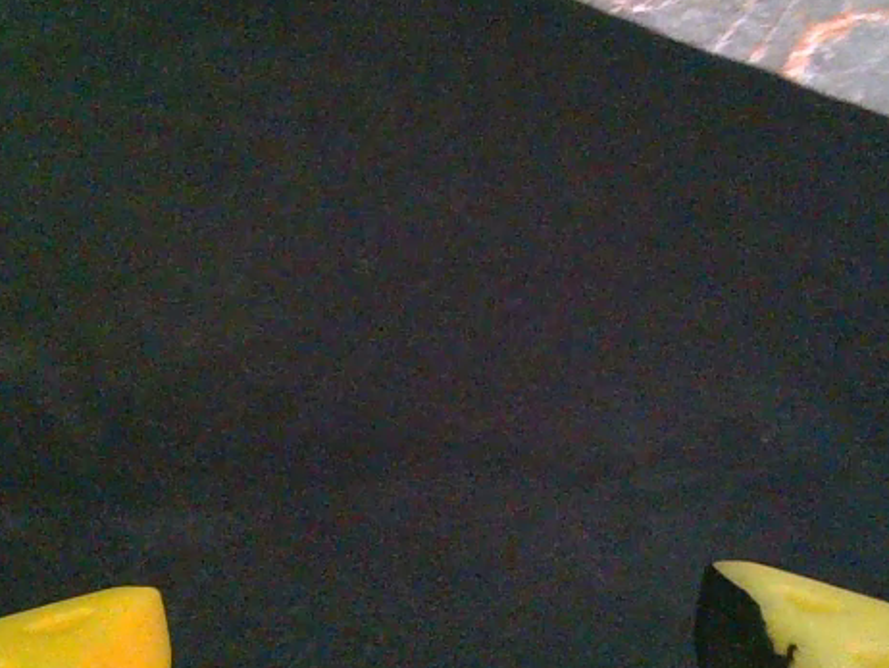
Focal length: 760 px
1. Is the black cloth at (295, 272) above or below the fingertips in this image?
In the image, the black cloth at (295, 272) is above the fingertips.
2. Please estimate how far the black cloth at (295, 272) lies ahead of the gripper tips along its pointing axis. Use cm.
10.0 cm.
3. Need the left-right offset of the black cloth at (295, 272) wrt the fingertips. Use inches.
Just about 1.3 in left.
